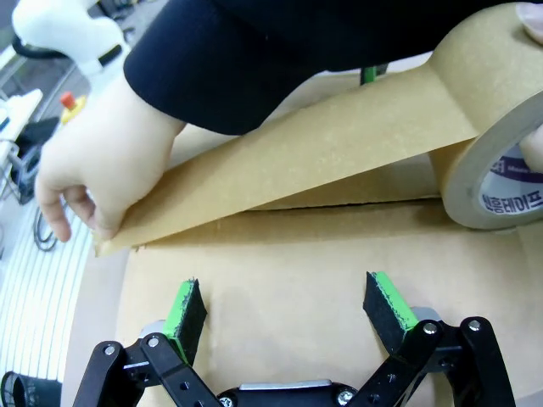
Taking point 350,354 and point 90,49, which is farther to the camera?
point 90,49

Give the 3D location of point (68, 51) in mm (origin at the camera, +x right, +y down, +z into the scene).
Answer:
(-365, -284, 415)

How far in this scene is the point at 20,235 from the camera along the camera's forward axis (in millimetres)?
555

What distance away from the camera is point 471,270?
129 millimetres

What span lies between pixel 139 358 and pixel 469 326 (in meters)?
0.11

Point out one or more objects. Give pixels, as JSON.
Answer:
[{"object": "tape strip", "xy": [297, 162]}, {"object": "roll", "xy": [497, 169]}]

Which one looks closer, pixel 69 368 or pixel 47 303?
pixel 69 368

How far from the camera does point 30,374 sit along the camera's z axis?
38.6 cm

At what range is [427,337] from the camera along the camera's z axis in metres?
0.08

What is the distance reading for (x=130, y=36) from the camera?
7.821 feet

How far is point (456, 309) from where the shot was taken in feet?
0.40

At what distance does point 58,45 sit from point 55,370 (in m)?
0.56

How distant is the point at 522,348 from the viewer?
4.15 inches

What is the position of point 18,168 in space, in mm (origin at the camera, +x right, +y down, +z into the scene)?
(-675, -110, 617)

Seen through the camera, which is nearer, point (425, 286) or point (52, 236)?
point (425, 286)

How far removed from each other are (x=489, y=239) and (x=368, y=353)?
3.61 inches

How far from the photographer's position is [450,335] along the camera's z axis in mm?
83

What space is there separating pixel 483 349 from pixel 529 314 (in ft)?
0.27
